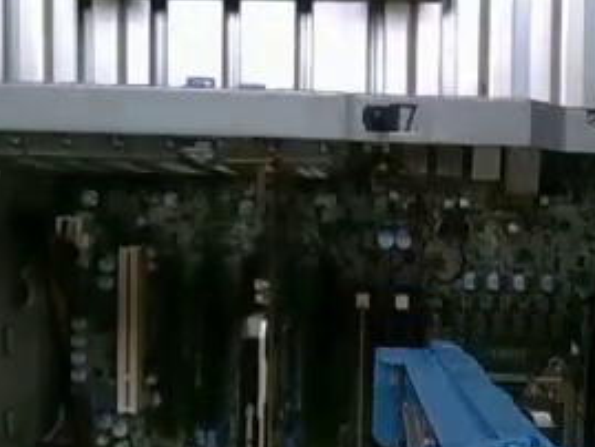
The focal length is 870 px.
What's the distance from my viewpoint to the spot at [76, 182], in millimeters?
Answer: 467
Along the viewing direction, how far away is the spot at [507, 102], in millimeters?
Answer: 305
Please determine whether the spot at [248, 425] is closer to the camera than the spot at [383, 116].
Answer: nope
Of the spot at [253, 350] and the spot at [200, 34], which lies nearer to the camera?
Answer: spot at [253, 350]
